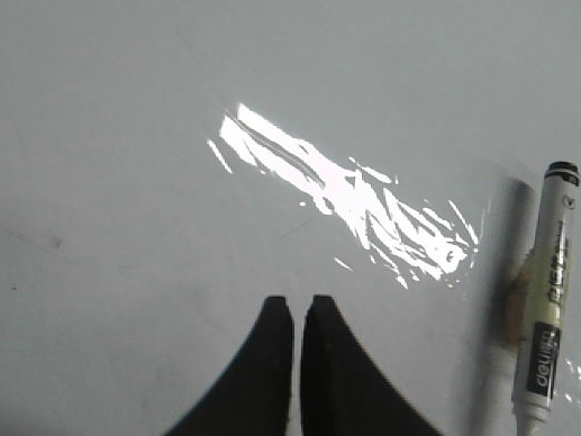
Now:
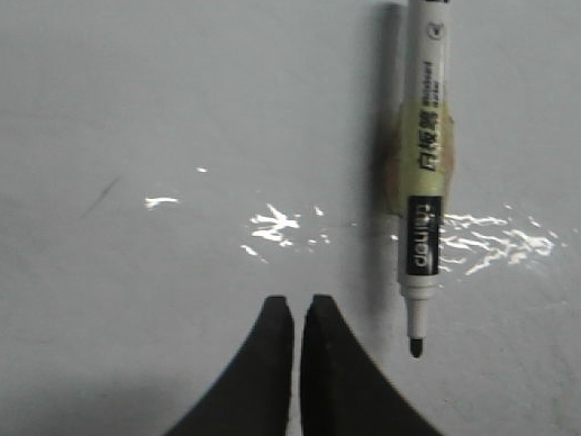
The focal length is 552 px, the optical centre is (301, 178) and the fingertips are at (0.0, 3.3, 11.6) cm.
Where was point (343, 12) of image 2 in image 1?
[490, 173]
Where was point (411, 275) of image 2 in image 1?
[531, 392]
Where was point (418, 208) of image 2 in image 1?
[544, 334]
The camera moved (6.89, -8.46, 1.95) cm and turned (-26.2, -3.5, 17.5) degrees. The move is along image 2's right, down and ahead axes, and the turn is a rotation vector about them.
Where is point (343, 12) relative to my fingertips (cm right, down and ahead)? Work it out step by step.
In image 1: (490, 173)
Lens distortion: small
Corrected for the turn = (490, 173) rotated by (26.2, 3.5, -17.5) degrees = (505, -177)
Disparity in y = -177 − 12 = -189 px
Pixels from centre = -177 − 178 = -355 px
Depth = (focal length × move down − pixels from centre × move ahead) ÷ disparity = (552 × (-8.46) − (-355) × 1.95) ÷ (-189) = (-4669.92 − (-692.25)) ÷ (-189) = -3977.67 ÷ (-189) = 21.0 cm
Right of the camera = (x − centre x) × depth ÷ focal length = (343 − 301) × 21.0 ÷ 552 = 1.6 cm
Down from the camera = (y − centre y) × depth ÷ focal length = (12 − 178) × 21.0 ÷ 552 = -6.3 cm
Offset = (right, down, depth) − fingertips = (1.6, -6.3, 21.0) − (0.0, 3.3, 11.6) = (1.6, -9.6, 9.4) cm
Between the fingers? no
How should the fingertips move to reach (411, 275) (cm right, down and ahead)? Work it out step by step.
In image 1: (531, 392)
Lens distortion: small
Corrected for the turn = (531, 392) rotated by (26.2, 3.5, -17.5) degrees = (577, 53)
Disparity in y = 53 − 275 = -222 px
Pixels from centre = 53 − 178 = -125 px
Depth = (focal length × move down − pixels from centre × move ahead) ÷ disparity = (552 × (-8.46) − (-125) × 1.95) ÷ (-222) = (-4669.92 − (-243.75)) ÷ (-222) = -4426.17 ÷ (-222) = 19.9 cm
Right of the camera = (x − centre x) × depth ÷ focal length = (411 − 301) × 19.9 ÷ 552 = 4.0 cm
Down from the camera = (y − centre y) × depth ÷ focal length = (275 − 178) × 19.9 ÷ 552 = 3.5 cm
Offset = (right, down, depth) − fingertips = (4.0, 3.5, 19.9) − (0.0, 3.3, 11.6) = (4.0, 0.2, 8.3) cm
Between the fingers? no
